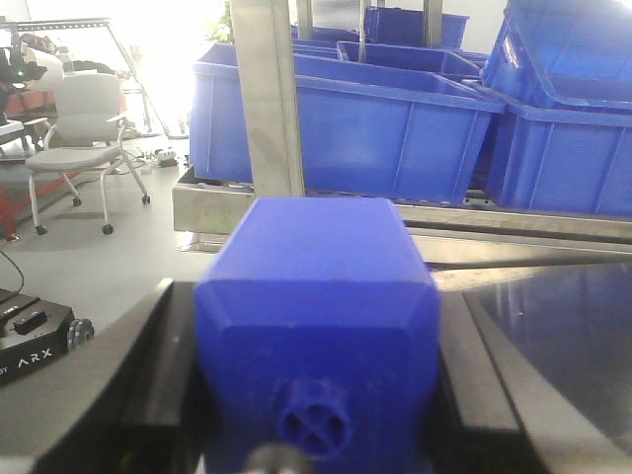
What is the distance between the camera and the point at (316, 346)?

Approx. 7.6cm.

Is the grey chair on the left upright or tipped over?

Upright

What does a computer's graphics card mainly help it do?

Render images and video

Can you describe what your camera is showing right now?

A shiny blue object with rounded edges is right in front of me, with large blue plastic bins on a metal frame and a grey chair on wheels behind it.

